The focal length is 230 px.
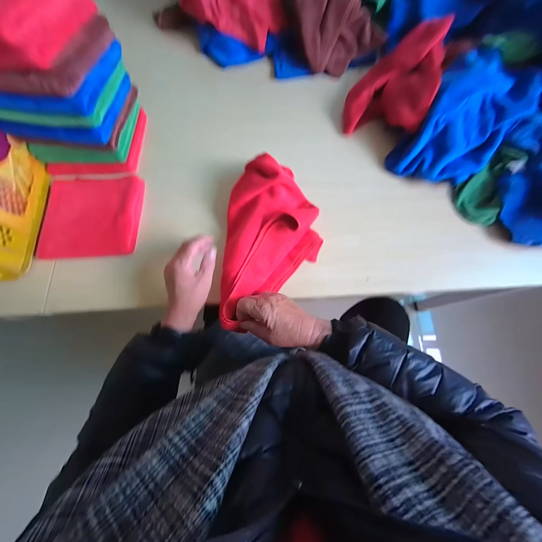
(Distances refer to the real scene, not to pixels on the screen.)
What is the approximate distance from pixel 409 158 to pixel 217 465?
0.578 metres

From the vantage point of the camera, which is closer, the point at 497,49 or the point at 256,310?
the point at 256,310

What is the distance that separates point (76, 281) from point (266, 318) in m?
0.392

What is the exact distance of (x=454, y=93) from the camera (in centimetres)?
43.8

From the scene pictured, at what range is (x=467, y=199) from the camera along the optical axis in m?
0.472

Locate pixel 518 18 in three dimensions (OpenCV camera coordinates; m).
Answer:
(0.516, -0.527, 0.481)

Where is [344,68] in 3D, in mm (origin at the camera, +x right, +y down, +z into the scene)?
(192, -527, 602)

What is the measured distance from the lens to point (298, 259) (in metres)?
0.423

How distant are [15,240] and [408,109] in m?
0.804

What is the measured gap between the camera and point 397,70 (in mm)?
514

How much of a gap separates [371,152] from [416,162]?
0.312ft

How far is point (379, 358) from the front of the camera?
0.913 feet

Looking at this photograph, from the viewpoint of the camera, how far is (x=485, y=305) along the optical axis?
1.142 metres

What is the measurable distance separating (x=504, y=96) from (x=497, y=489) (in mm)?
655

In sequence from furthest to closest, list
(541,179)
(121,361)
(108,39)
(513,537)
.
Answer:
(541,179)
(108,39)
(121,361)
(513,537)

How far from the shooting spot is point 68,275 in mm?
437

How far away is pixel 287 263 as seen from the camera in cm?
42.2

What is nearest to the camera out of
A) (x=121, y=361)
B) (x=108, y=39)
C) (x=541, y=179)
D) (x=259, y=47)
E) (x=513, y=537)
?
(x=513, y=537)

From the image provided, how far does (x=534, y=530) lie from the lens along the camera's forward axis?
0.380ft

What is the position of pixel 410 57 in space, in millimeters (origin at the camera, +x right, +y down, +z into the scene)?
(311, -474, 513)

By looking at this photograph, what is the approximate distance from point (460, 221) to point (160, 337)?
605 millimetres

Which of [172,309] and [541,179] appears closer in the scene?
[172,309]

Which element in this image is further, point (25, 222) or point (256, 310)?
point (25, 222)
